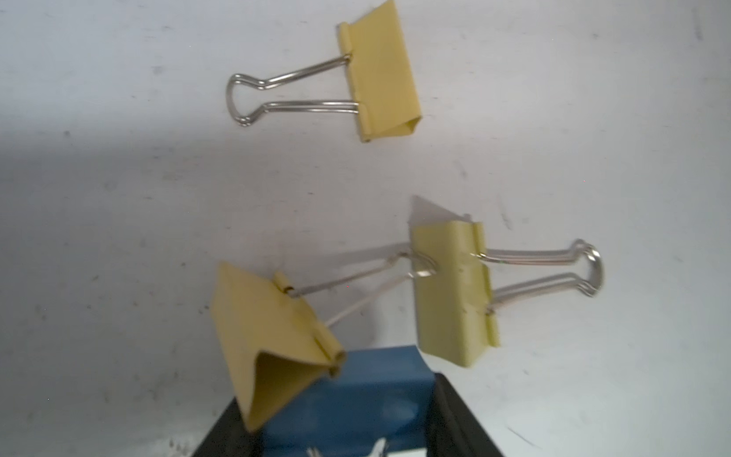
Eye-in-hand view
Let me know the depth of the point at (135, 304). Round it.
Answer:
approximately 11cm
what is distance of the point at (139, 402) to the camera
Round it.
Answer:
approximately 10cm
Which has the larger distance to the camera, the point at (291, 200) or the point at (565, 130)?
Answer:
the point at (565, 130)
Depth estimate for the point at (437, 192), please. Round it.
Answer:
approximately 14cm
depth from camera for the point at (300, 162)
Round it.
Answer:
approximately 13cm
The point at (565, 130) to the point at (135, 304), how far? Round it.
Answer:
approximately 21cm
